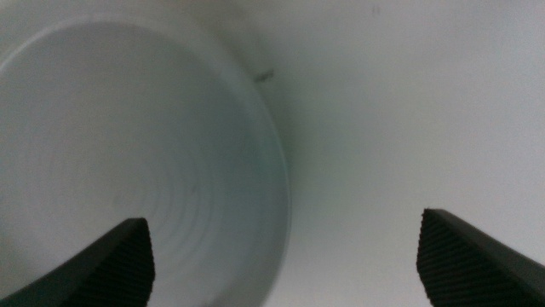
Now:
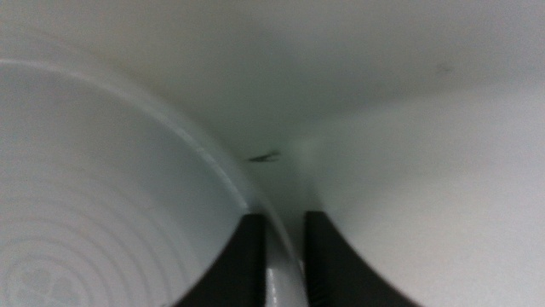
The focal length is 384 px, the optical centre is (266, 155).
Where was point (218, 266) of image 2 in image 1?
on the gripper
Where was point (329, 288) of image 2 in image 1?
on the gripper
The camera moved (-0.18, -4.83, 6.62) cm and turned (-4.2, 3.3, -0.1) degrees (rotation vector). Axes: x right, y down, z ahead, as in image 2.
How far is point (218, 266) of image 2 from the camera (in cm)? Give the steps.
Same point in image 1: it moves with the camera, so can't triangulate
Estimated depth ≈ 8.8 cm
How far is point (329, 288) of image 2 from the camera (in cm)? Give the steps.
Same point in image 1: it moves with the camera, so can't triangulate
Estimated depth ≈ 7.9 cm
